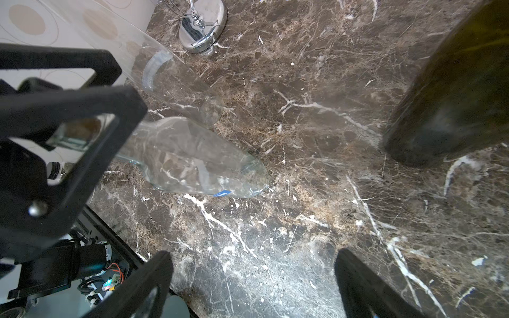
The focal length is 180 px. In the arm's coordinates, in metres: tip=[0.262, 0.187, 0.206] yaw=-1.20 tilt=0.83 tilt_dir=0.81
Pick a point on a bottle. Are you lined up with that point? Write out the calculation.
Bottle: at (449, 119)
Spot straight below the gripper: (310, 229)
Gap right in the image ≈ 0.122 m
Gap up in the image ≈ 0.084 m
Image right, in the arm's axes = (cos(yaw), sin(yaw)) = (cos(-1.20), sin(-1.20)) = (0.362, -0.932)
Image up, in the arm's axes = (-sin(yaw), cos(yaw)) = (0.932, 0.362)
Move = gap right · image right + gap up · image up = 0.122 · (0.362, -0.932) + 0.084 · (0.932, 0.362) = (0.122, -0.083) m
Goal = tip + move = (0.262, 0.187) + (0.122, -0.083) = (0.384, 0.104) m
Length of the move = √(0.122² + (-0.083)²) = 0.148 m
Lined up (within 0.02 m)? 0.148 ≥ 0.02, so no
